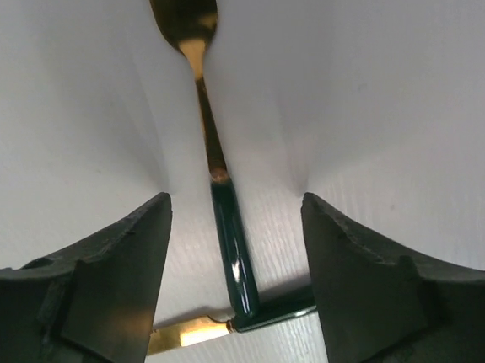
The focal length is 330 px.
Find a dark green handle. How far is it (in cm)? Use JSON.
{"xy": [239, 280], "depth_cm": 17.1}
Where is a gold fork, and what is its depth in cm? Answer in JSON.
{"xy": [187, 13], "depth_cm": 12.2}
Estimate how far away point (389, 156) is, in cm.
14.8
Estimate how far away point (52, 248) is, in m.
0.168
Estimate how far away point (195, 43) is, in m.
0.126
